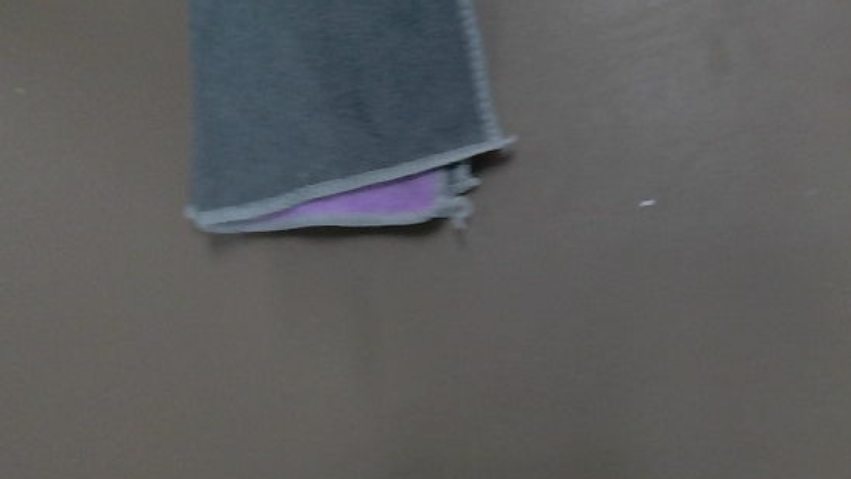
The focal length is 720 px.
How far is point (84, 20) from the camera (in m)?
0.336
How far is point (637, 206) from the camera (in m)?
0.292
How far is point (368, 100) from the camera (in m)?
0.305
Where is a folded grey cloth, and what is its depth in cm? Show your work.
Location: (334, 83)
Edges: (193, 91), (489, 91)
Apparent span = 489 - 193 = 296 px
Physical span: about 13.5 cm
Depth = focal length * physical span / apparent span = 720 * 13.5 / 296 = 32.8 cm
